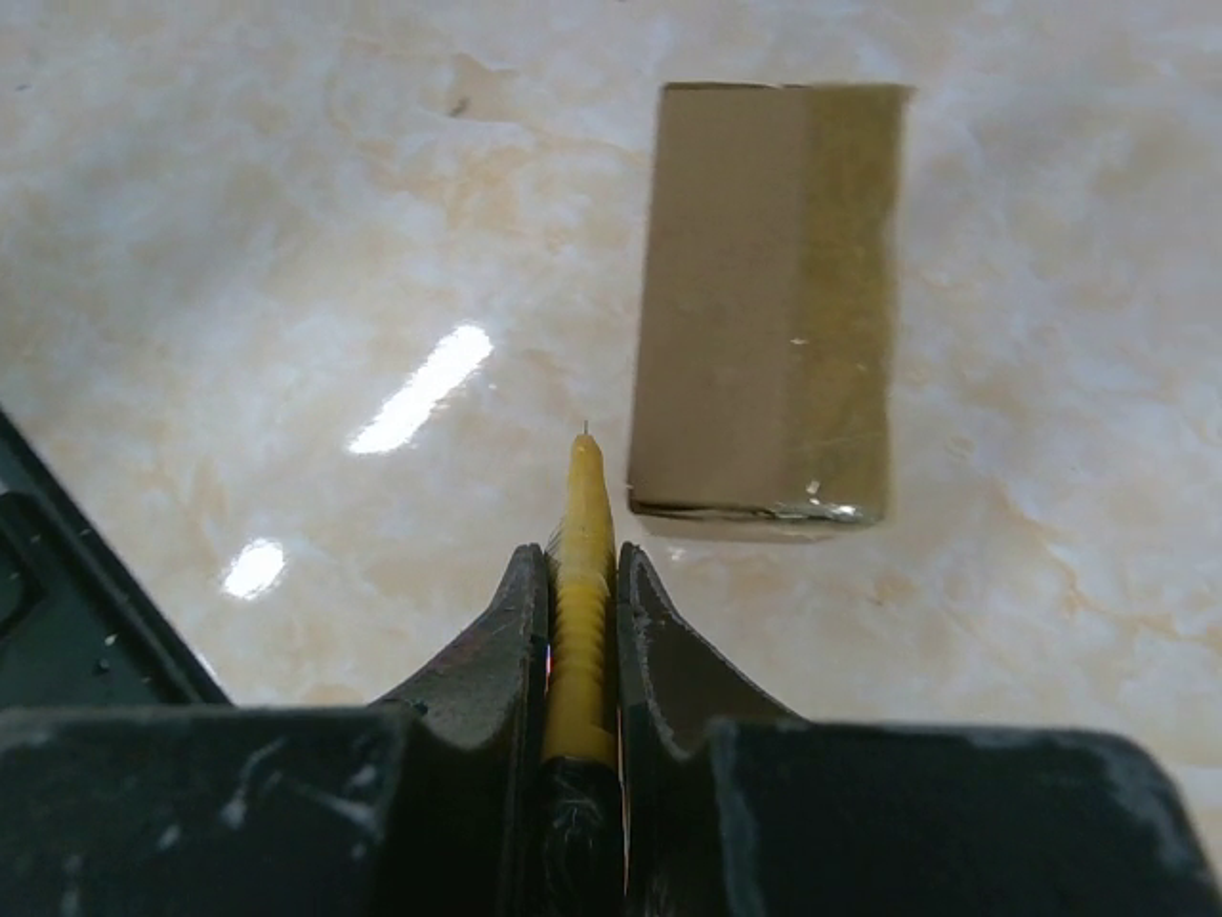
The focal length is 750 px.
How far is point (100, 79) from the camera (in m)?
0.343
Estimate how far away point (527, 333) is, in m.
0.297
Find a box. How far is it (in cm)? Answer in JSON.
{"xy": [770, 262], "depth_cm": 18.3}
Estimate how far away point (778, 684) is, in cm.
26.6
